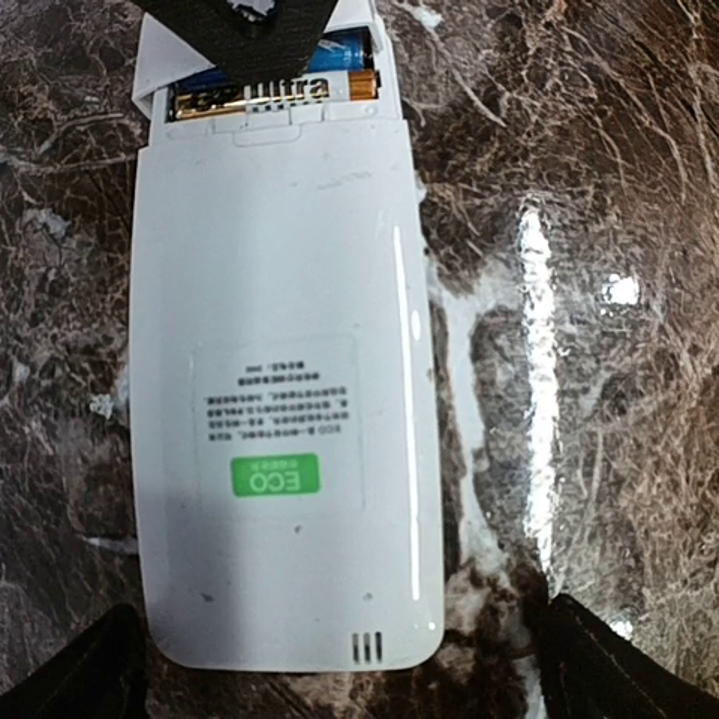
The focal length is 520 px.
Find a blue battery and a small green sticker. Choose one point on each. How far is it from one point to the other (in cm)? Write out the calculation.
Blue battery: at (339, 51), depth ≈ 9.5 cm
Small green sticker: at (286, 475), depth ≈ 8.4 cm
Difference across the image ≈ 8.5 cm
Depth difference = 9.5 - 8.4 = 1.1 cm
Total distance = √(difference across the image² + depth difference²) = √(8.5² + 1.1²) = 8.6 cm
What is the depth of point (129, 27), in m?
0.12
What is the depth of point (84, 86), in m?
0.12
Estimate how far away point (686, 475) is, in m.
0.10
